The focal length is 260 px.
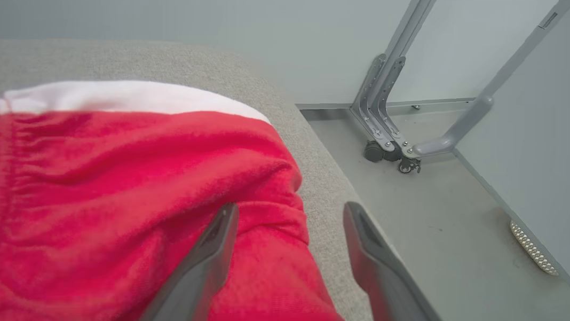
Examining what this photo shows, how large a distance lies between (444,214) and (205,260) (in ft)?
2.594

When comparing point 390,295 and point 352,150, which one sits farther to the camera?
point 352,150

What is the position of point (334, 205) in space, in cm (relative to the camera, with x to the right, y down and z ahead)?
(3.2, 3.0, 17.2)

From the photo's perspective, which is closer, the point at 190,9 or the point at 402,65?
the point at 190,9

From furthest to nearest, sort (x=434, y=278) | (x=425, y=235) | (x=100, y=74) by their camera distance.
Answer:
1. (x=425, y=235)
2. (x=434, y=278)
3. (x=100, y=74)

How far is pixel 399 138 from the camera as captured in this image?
768 mm

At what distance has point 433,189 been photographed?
30.17 inches

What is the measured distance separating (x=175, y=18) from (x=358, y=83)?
50.8cm

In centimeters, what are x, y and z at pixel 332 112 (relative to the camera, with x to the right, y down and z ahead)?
(14.9, -14.9, 85.2)

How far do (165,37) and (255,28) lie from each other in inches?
7.10

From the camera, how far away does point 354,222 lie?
91mm

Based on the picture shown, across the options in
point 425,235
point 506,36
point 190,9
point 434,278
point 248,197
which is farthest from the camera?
point 506,36

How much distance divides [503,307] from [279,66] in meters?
0.755

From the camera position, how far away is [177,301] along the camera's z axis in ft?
0.202

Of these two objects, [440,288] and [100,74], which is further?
[440,288]

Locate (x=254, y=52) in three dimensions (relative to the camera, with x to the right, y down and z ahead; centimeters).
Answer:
(-7.0, -24.0, 61.5)

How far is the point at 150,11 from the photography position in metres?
0.483

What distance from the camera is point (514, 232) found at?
2.337ft

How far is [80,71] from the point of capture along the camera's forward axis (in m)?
0.193

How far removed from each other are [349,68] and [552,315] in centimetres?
77.8

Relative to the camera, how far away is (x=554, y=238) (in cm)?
53.0

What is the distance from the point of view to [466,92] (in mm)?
1011

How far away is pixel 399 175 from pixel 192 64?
68.6 centimetres
